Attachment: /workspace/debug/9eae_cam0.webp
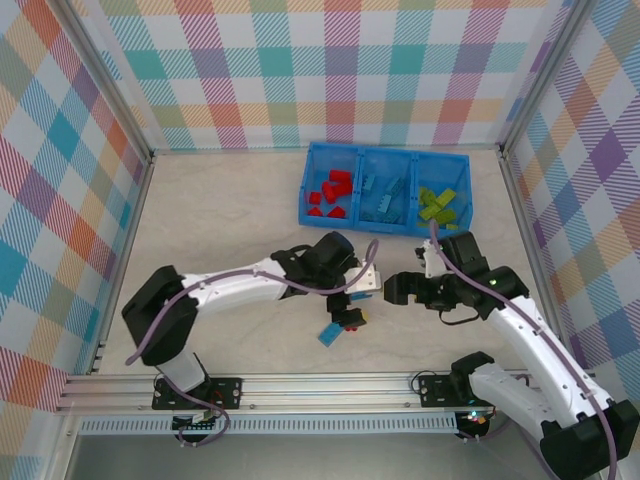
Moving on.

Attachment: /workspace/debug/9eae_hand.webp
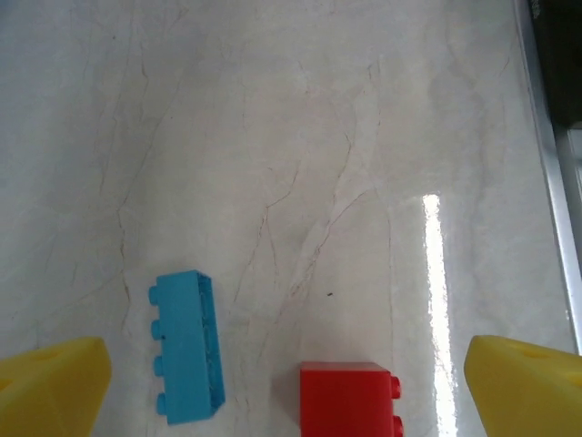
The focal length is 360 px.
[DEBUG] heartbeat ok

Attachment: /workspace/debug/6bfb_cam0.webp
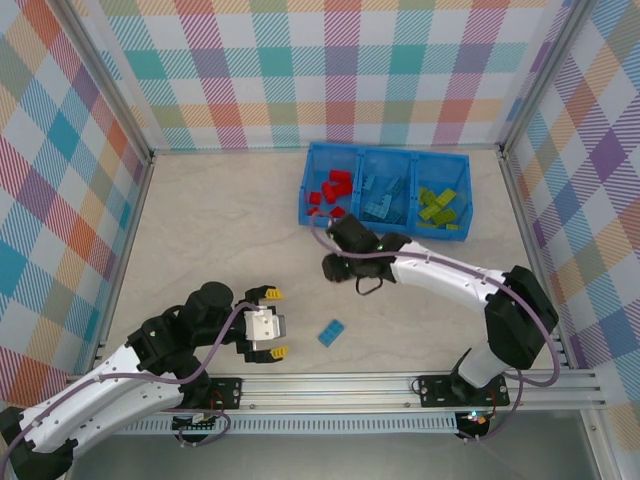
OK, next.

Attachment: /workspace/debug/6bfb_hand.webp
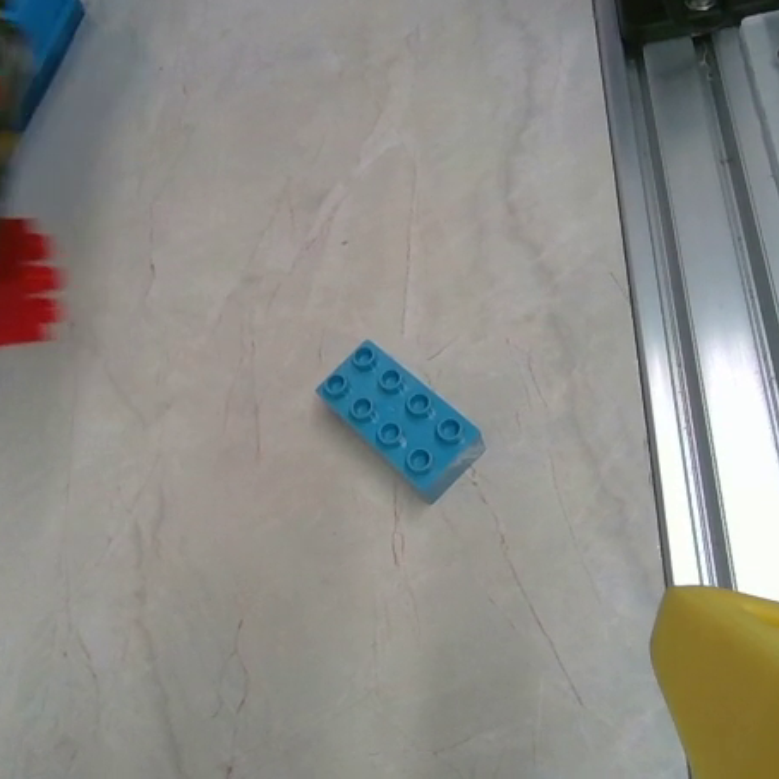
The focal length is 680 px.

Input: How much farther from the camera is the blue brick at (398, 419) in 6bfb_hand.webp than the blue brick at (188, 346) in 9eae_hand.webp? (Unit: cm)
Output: 10.6
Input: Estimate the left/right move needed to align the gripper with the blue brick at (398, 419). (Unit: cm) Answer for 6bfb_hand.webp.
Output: right by 3.4
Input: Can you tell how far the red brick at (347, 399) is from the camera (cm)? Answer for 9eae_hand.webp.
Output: 14.9
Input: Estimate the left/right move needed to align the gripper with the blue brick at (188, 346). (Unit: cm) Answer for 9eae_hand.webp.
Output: left by 4.3
